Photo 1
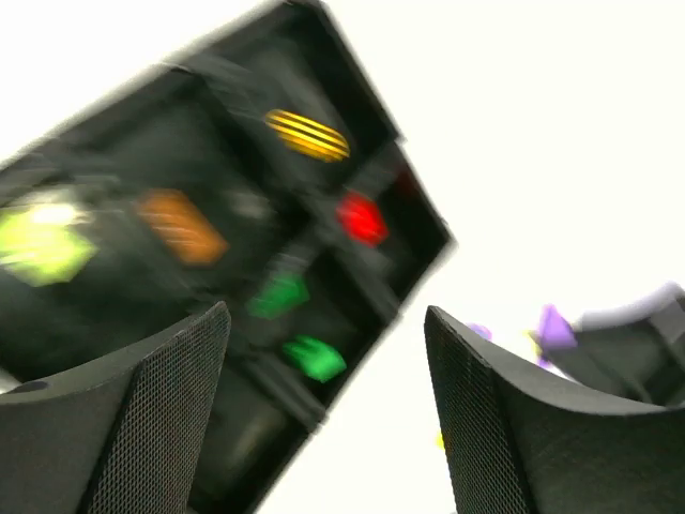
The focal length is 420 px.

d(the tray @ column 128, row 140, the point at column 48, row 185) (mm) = 102
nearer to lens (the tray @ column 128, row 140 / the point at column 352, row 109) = tray @ column 128, row 140
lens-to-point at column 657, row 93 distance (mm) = 716
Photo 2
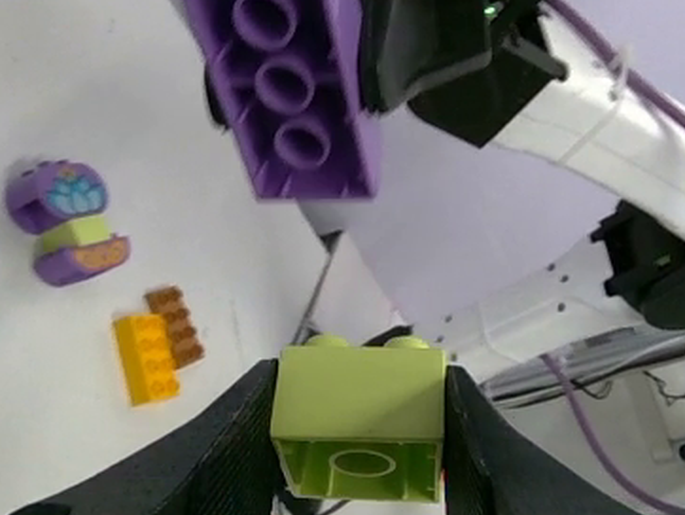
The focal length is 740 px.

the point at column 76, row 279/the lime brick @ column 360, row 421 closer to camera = lime brick @ column 360, row 421
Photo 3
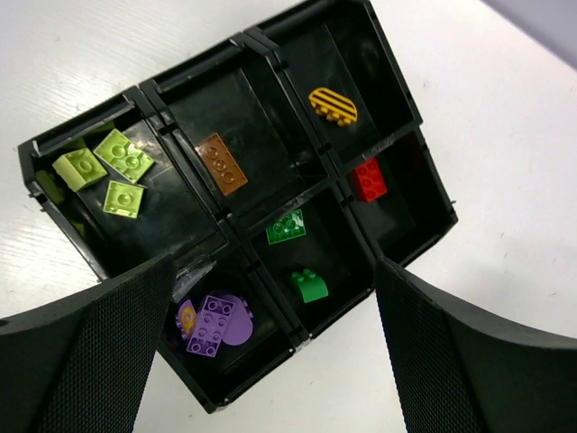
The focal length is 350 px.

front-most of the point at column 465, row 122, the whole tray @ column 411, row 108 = whole tray @ column 411, row 108
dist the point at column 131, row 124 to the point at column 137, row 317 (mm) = 298
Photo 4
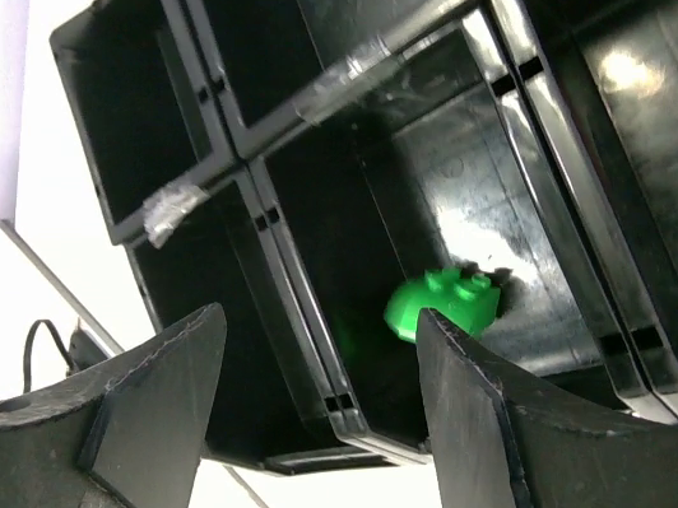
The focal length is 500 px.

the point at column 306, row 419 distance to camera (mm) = 341
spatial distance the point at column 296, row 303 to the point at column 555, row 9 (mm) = 154
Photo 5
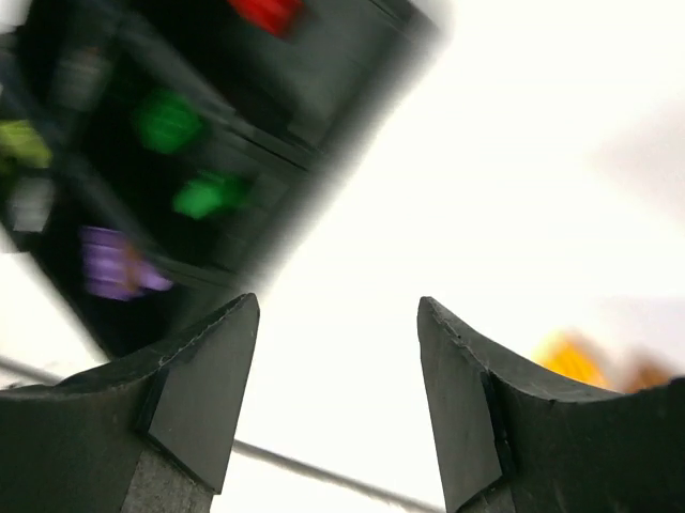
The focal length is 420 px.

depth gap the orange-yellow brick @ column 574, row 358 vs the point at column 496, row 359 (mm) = 183
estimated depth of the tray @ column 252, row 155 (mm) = 272
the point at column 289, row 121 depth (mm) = 322
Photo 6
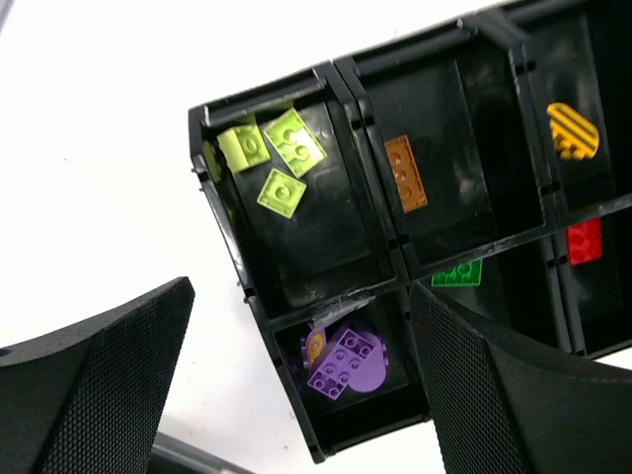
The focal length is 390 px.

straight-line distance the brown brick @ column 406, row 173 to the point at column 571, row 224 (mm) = 134
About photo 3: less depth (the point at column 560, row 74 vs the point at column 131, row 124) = point at column 131, row 124
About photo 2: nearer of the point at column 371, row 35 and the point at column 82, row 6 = point at column 371, row 35
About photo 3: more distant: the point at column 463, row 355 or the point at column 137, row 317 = point at column 137, row 317
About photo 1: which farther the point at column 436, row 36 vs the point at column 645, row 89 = point at column 645, row 89
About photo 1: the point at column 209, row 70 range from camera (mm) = 296
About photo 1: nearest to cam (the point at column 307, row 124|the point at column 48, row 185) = point at column 48, row 185
